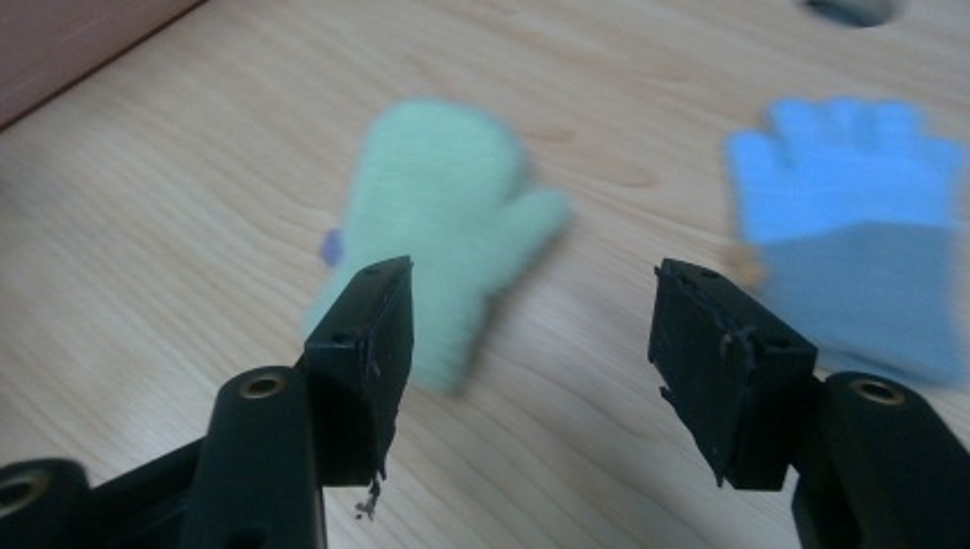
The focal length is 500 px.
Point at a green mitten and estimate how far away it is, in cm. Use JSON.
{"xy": [449, 209], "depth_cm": 18.1}
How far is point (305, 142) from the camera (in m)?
0.23
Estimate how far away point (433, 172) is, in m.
0.19
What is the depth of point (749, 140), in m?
0.21
